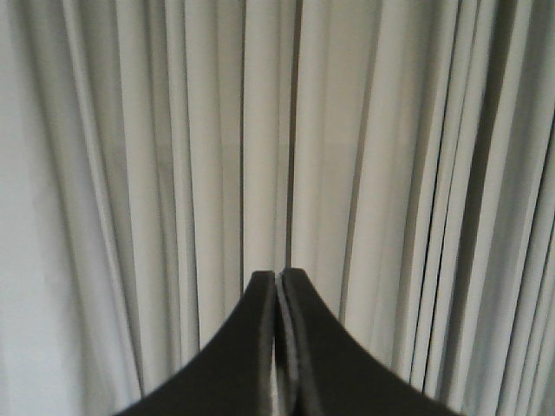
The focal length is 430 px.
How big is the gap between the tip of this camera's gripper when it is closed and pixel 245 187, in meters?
0.79

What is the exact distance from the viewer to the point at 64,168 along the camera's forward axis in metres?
0.86

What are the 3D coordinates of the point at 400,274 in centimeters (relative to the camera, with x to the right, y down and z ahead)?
(29.1, 19.1, 102.3)

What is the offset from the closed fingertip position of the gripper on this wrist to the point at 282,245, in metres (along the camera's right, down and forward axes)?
(0.011, 0.091, 0.882)

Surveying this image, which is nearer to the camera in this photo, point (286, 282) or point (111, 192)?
point (286, 282)

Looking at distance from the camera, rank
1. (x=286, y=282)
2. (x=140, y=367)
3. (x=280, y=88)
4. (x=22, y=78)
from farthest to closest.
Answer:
(x=140, y=367) → (x=280, y=88) → (x=22, y=78) → (x=286, y=282)

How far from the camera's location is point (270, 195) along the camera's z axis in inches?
36.57

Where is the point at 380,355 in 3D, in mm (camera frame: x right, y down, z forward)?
(259, 410, 1092)

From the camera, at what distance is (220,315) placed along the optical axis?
3.326 feet

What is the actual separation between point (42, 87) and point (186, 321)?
0.58m

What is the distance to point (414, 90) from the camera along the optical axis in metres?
0.91

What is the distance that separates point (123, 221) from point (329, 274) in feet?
1.59

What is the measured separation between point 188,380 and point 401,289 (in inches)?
40.31

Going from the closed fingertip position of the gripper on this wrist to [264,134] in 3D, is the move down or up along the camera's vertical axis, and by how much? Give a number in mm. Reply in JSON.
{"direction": "up", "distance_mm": 152}

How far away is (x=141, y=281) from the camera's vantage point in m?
0.96

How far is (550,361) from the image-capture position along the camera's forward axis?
42.15 inches

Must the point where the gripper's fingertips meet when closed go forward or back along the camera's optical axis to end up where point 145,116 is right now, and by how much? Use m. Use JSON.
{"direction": "forward", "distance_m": 0.734}

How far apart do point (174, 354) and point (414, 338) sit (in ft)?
1.92

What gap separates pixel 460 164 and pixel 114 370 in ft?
3.00

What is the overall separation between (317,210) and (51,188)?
0.54 meters

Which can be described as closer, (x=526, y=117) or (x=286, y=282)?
(x=286, y=282)

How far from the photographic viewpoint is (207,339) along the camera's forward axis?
3.323ft

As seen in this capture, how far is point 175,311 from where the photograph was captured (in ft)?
3.37

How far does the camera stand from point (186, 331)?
40.06 inches

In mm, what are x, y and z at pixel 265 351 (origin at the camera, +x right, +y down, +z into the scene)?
(-2, 28, 77)

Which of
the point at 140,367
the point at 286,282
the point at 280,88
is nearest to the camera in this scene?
the point at 286,282
